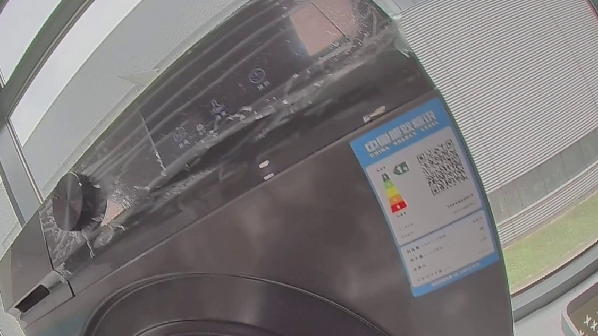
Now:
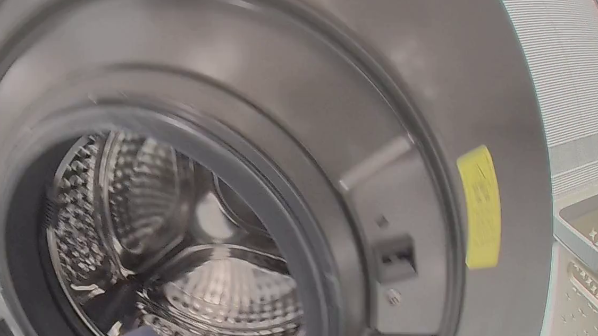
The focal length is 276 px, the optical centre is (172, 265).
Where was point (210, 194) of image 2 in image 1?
hidden
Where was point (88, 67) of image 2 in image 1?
[216, 317]
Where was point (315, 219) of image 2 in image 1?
out of view
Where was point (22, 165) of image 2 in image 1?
out of view
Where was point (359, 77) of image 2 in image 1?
out of view
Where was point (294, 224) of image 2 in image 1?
out of view
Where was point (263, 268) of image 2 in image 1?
out of view
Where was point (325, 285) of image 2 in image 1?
out of view
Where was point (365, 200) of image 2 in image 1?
out of view
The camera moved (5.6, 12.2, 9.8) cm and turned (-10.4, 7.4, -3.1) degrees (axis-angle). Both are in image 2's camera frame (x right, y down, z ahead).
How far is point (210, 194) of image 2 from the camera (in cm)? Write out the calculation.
Match in image 1: hidden, so can't triangulate
Depth by eye ≈ 42.4 cm
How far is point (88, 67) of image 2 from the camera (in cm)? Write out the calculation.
Match in image 1: (216, 317)
Lens distortion: too large to triangulate
Depth by eye ≈ 13.9 cm
